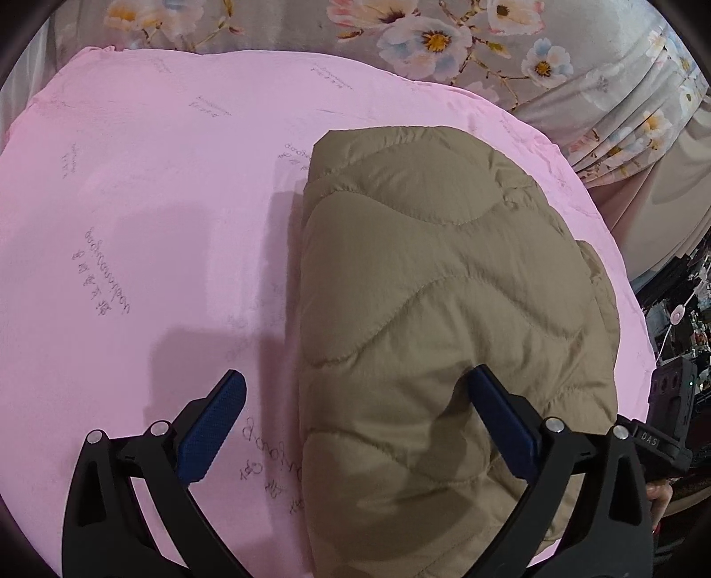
Tell me which of the pink sheet at x=156, y=222 and the tan quilted jacket at x=444, y=311 sits nearer to the lens. Answer: the tan quilted jacket
is the point at x=433, y=449 further away than 13 cm from cam
Answer yes or no. Answer: no
i need the depth for the point at x=384, y=354 Answer: 10.3 cm
what depth is the point at x=473, y=95 at Answer: 53.8 cm
What's nearer the camera in this picture, the point at x=264, y=270 or the point at x=565, y=132? Answer: the point at x=264, y=270
Range to the point at x=234, y=98? Answer: 30.2 cm
What's the camera depth reading for the point at x=169, y=210? Answer: 19.1 cm
In the actual world, the point at x=169, y=210 is how far from the pink sheet at x=156, y=222? Answer: 1.7 cm
